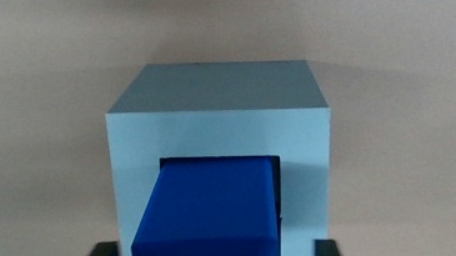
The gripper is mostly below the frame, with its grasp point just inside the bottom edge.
Before grasping the small bright blue plastic block located at x=208, y=244, what lateral and vertical alignment move is needed? Measure in centimetres. Use signs: + is left and up.

(0.3, 0.6)

